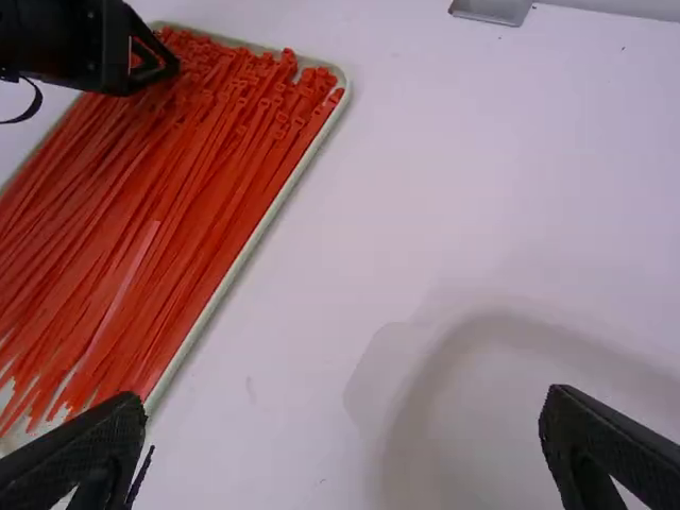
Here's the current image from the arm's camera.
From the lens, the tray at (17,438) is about 290mm away.
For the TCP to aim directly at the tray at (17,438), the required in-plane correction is 229mm to the left and 167mm down.
